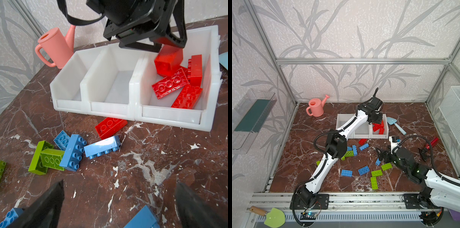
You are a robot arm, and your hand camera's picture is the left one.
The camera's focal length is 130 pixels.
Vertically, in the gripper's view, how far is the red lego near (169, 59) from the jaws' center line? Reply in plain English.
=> I'd say 6.6 cm up.
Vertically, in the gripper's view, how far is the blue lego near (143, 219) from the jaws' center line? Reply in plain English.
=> I'd say 9.0 cm down.
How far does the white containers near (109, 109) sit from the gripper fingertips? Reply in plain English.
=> Estimated at 18.7 cm.
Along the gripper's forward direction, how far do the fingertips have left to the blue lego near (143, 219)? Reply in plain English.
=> 2.4 cm from the fingertips.
